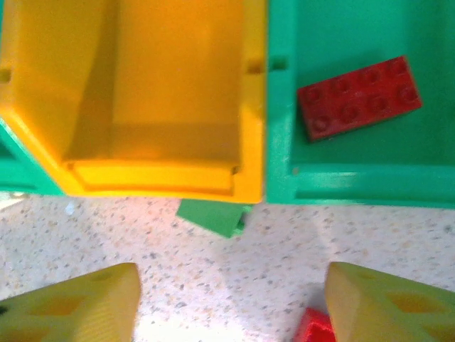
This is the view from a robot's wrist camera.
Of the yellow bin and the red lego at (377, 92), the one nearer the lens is the red lego.
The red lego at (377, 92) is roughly 3.2 centimetres across.
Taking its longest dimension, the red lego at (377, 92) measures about 6.4 centimetres.
